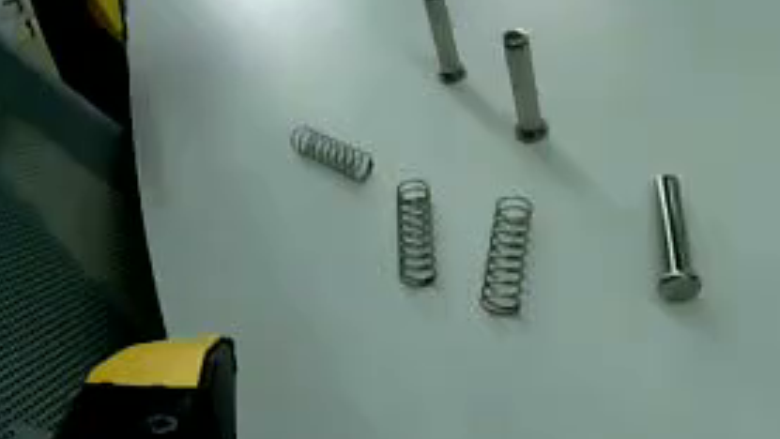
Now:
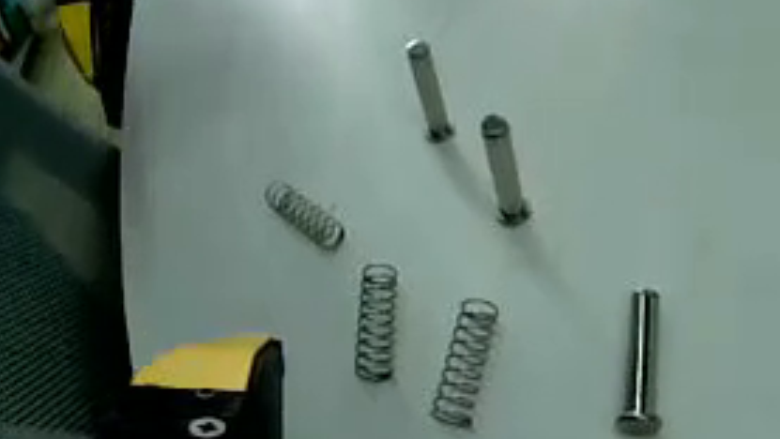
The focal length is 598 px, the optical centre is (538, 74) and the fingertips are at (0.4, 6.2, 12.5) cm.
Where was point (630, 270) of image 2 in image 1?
[648, 168]
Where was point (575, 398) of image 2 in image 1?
[615, 276]
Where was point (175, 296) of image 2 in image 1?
[204, 244]
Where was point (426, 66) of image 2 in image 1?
[440, 6]
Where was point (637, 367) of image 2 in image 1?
[669, 236]
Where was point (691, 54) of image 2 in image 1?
out of view
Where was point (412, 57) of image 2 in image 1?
out of view
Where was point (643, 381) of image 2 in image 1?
[676, 247]
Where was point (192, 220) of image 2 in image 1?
[215, 174]
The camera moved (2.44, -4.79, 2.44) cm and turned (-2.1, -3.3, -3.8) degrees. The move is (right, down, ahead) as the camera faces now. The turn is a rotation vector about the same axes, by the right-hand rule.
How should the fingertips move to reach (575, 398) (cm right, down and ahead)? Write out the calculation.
In image 1: (615, 276)
Lens distortion: too large to triangulate
Depth by eye ~ 20.2 cm
Right of the camera ~ 1.4 cm
Down from the camera ~ 12.2 cm
Offset = (right, down, depth) - fingertips = (1.4, 12.2, 20.2) - (0.4, 6.2, 12.5) = (1.0, 6.0, 7.7) cm
If I closed now, would that point be between the fingertips? no
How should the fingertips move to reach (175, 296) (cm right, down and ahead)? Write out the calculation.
In image 1: (204, 244)
Lens distortion: too large to triangulate
Depth by eye ~ 24.4 cm
Right of the camera ~ -18.1 cm
Down from the camera ~ 11.1 cm
Offset = (right, down, depth) - fingertips = (-18.1, 11.1, 24.4) - (0.4, 6.2, 12.5) = (-18.5, 4.9, 11.9) cm
If I closed now, would that point be between the fingertips? no
